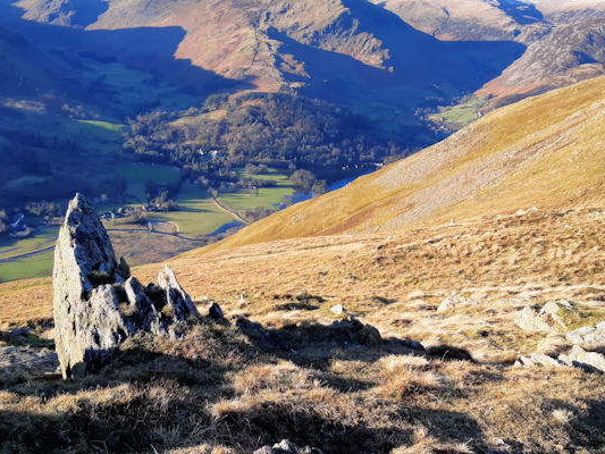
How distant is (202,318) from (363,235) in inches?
2092

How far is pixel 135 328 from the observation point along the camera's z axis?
18475mm

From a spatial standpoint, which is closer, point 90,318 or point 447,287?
point 90,318

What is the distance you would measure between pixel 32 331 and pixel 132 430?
30.2m

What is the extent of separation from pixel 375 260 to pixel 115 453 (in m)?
38.7

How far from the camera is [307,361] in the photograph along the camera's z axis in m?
19.2

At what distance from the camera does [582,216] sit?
4376cm

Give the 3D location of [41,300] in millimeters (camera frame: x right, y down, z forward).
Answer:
(-35672, 9989, 59172)

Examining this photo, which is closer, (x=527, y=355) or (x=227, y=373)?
(x=227, y=373)

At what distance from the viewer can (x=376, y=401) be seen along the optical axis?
1377cm

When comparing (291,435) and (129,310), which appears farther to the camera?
(129,310)

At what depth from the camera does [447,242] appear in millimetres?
45705

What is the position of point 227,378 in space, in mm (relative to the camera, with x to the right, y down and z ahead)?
(-2592, 5197, 15271)

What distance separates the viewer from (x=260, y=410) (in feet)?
40.1

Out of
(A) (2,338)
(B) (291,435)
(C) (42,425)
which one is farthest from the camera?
(A) (2,338)

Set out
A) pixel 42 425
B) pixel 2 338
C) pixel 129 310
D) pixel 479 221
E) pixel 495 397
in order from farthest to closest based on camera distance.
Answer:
pixel 479 221, pixel 2 338, pixel 129 310, pixel 495 397, pixel 42 425

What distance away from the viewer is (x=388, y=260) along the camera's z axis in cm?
4612

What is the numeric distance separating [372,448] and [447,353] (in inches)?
464

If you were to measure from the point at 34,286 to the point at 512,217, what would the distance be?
78.6 metres

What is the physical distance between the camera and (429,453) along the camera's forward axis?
10798 millimetres

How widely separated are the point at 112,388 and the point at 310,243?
2428 inches

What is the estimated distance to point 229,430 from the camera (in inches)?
444

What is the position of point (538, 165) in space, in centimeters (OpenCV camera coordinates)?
(4226, -1115, 7972)
